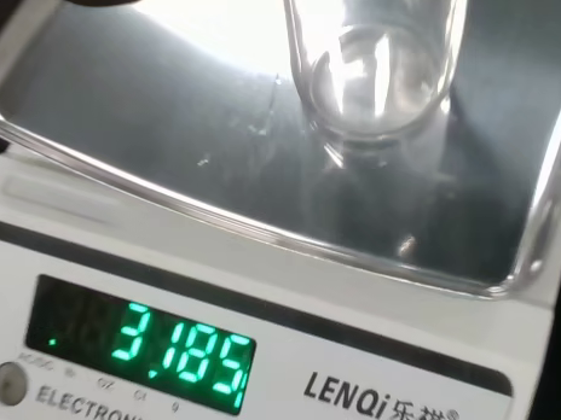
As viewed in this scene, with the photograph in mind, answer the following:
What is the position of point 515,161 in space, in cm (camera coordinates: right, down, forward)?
(7.2, -1.5, 22.6)

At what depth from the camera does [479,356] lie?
21.1 cm

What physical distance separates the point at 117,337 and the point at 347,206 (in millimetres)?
85

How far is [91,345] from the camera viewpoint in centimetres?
24.1

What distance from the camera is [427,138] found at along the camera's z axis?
0.236 metres

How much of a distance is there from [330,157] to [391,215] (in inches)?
1.10

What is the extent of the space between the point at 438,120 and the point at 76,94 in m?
0.120

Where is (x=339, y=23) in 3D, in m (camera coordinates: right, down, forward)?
(0.020, -0.065, 0.257)

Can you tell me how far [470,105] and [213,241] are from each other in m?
0.094

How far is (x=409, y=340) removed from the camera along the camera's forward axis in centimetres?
21.5

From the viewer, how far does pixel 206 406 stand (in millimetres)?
231

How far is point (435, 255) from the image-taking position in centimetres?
21.9

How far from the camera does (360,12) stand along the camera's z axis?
0.841ft

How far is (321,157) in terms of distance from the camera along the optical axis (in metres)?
0.237

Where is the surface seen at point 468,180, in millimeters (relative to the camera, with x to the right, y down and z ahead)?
(58, -9, 227)

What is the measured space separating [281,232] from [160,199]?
1.56 inches

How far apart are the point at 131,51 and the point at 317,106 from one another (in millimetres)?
68

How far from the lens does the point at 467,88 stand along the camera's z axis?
0.784 feet
